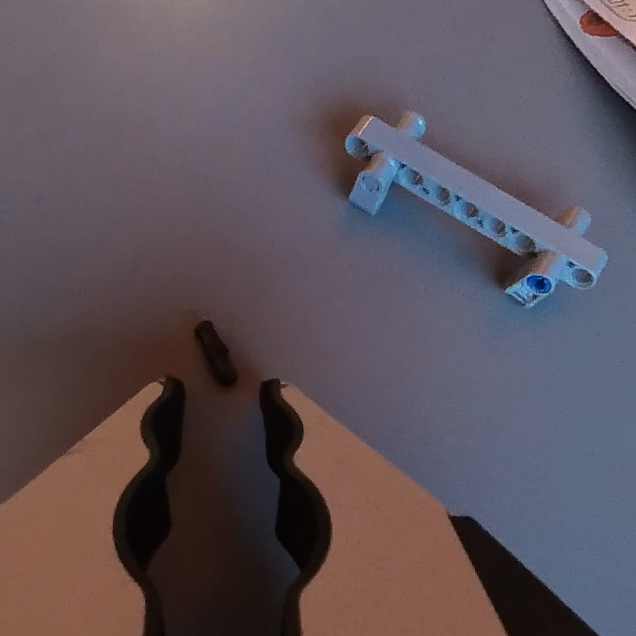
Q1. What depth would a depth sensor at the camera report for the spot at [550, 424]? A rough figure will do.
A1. roughly 0.17 m

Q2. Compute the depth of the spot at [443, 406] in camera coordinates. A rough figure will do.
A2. roughly 0.17 m

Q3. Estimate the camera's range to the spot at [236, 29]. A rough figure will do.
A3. roughly 0.21 m

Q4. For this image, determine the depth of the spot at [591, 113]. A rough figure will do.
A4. roughly 0.22 m

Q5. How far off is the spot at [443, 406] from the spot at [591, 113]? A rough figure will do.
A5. roughly 0.11 m

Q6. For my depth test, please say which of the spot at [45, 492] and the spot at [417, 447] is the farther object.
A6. the spot at [417, 447]

